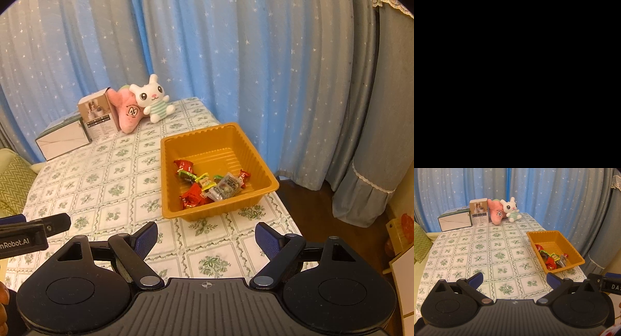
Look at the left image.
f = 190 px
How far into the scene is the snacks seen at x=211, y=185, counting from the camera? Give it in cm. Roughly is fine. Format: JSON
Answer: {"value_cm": 39}
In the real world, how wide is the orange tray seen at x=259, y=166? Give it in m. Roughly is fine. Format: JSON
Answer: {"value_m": 0.22}
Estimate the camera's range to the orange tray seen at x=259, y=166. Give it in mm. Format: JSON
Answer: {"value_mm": 388}
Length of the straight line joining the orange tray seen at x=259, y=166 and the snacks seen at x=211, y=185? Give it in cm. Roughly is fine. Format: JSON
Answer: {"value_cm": 11}
